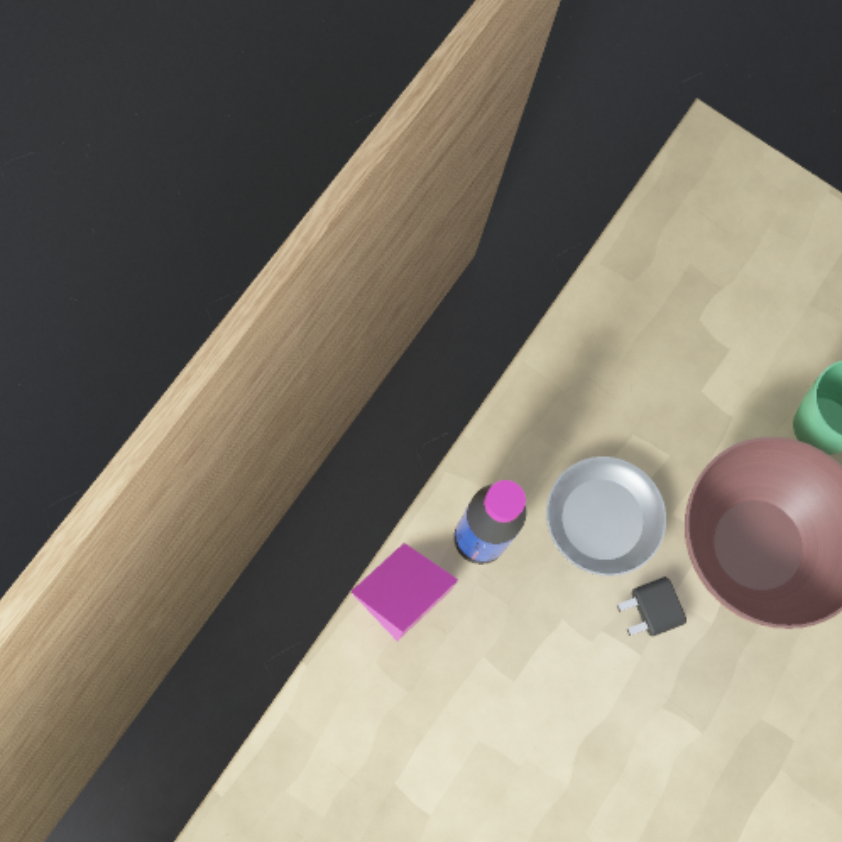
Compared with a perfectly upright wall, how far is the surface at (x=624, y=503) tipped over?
90°
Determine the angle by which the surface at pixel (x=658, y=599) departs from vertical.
90°
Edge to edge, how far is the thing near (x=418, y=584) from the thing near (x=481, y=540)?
0.03 m
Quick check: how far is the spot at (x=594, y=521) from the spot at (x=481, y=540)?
0.14 m
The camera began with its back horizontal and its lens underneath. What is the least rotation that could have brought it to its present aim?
18°
